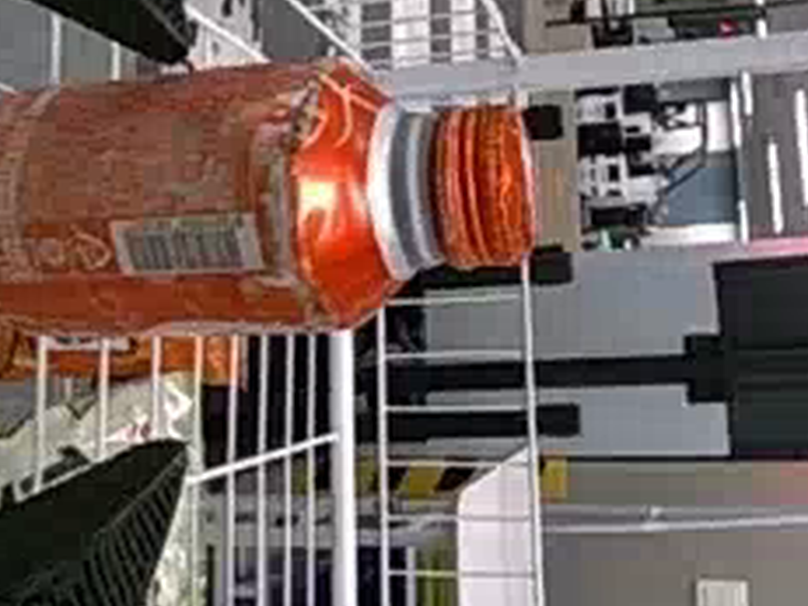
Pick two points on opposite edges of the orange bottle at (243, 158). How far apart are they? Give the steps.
True span ~ 5.8 cm
Opposite edges: (240, 67), (250, 326)
Apparent span = sqrt((250 - 240)**2 + (326 - 67)**2) = 259 px
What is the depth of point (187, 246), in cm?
15.7
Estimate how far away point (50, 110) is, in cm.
17.4
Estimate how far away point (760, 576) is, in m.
1.814
